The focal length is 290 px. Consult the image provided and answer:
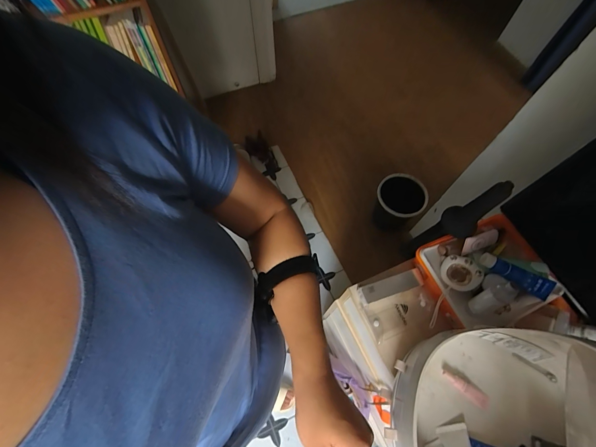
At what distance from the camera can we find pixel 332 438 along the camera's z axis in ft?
0.863

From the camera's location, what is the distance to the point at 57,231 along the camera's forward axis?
0.495ft

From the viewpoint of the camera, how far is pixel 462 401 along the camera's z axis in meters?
0.482

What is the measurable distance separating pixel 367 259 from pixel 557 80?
0.975m

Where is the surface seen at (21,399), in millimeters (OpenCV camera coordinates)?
(-128, 81, 133)

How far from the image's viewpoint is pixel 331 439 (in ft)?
0.865

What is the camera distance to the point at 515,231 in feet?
2.212

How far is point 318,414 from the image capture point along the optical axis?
27.2 centimetres

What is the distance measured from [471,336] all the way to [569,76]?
667mm

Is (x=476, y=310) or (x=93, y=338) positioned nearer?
(x=93, y=338)

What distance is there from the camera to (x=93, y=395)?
157mm

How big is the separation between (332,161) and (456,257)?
128.9cm

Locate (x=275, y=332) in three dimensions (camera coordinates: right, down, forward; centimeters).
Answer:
(-3.4, 16.2, 43.0)

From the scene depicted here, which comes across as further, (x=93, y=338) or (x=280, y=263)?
(x=280, y=263)

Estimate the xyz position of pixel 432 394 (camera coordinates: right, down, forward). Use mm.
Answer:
(229, 292, 489)

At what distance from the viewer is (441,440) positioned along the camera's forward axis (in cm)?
45.3

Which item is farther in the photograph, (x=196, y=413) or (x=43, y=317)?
(x=196, y=413)

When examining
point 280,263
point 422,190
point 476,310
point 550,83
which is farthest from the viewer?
point 422,190

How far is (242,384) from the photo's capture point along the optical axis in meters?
0.329

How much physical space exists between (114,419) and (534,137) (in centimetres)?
108.5

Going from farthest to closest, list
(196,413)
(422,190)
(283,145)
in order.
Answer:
(283,145) → (422,190) → (196,413)

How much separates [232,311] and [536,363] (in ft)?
1.833

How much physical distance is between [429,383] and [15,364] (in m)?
0.548
